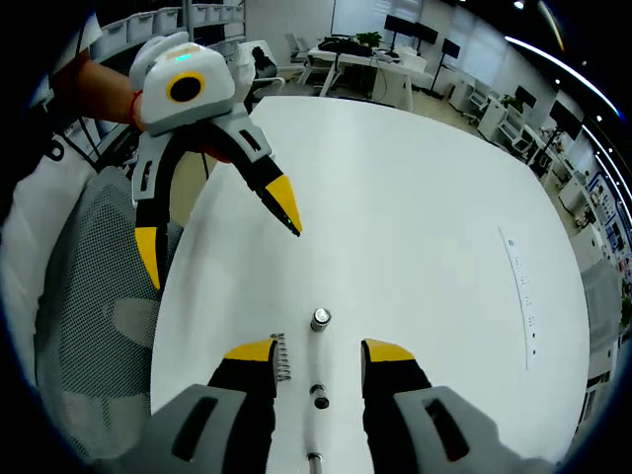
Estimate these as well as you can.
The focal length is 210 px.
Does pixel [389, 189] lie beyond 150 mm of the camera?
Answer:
Yes
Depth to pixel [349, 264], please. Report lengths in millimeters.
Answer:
The depth is 255 mm.
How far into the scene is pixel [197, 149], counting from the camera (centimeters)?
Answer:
Roughly 16.2 cm from the viewpoint.
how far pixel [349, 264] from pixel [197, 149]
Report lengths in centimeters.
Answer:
Somewhere around 21.5 cm.
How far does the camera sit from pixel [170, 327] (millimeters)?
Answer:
Approximately 193 mm.
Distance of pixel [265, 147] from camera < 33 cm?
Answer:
Yes
